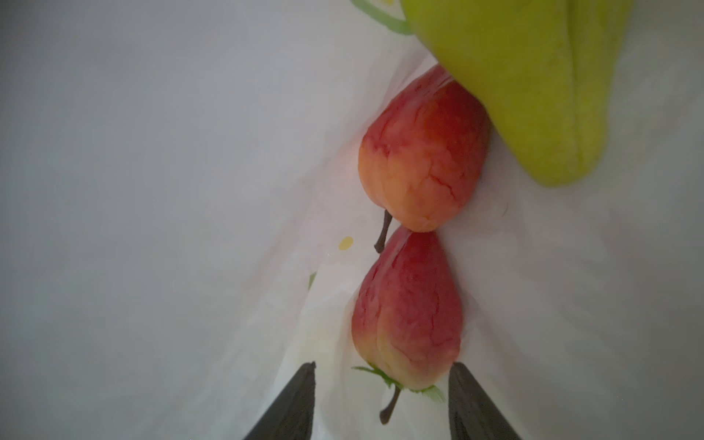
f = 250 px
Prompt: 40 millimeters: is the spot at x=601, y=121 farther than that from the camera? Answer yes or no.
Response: Yes

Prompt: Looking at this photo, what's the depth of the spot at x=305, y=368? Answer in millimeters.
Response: 85 millimeters

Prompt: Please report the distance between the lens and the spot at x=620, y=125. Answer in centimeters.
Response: 6.9 centimeters

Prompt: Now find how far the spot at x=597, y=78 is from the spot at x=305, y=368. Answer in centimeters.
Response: 11.9 centimeters

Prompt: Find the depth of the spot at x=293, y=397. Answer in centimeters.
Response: 7.2 centimeters

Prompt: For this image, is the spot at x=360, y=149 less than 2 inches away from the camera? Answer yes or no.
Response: No

